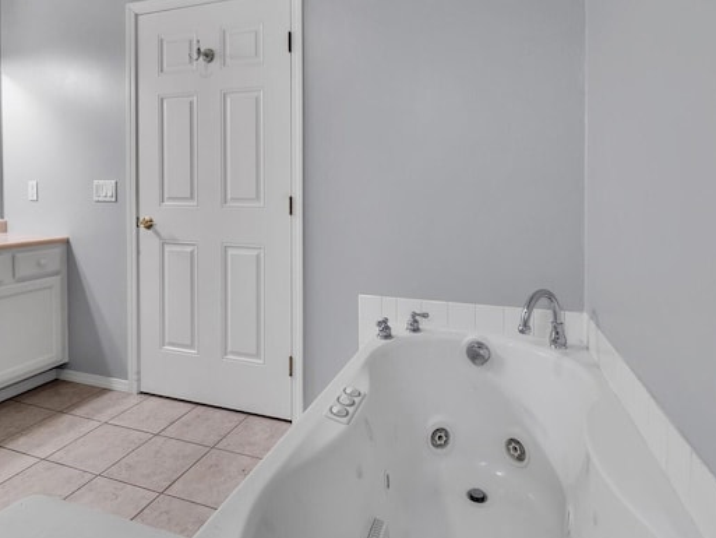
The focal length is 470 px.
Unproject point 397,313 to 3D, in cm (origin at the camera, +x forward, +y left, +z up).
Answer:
(206, -17, -20)

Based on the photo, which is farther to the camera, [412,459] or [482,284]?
[482,284]

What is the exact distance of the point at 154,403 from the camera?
2.48m

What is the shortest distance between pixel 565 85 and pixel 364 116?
0.80 m

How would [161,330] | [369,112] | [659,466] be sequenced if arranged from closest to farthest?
[659,466], [369,112], [161,330]

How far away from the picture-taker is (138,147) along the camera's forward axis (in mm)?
2495

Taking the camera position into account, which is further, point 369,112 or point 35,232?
point 35,232

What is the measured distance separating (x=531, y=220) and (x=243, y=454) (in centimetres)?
154

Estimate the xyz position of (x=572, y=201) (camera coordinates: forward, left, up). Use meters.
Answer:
(1.81, -0.82, 0.26)

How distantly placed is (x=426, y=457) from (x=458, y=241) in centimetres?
86

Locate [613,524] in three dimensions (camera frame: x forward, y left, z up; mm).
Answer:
(881, -485, -485)

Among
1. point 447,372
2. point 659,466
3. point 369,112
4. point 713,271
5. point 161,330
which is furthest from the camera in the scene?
point 161,330

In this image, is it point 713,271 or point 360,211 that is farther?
point 360,211

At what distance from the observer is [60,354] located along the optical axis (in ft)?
8.92

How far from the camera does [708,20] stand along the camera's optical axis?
753mm

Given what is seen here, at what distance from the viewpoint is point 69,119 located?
2.65 meters

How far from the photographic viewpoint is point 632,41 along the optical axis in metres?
1.17

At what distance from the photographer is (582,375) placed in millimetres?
1419

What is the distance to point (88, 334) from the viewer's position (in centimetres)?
271

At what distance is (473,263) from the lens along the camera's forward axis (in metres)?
1.94

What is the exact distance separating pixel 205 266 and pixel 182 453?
90 cm

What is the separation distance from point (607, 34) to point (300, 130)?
125 centimetres

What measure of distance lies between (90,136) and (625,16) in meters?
2.57
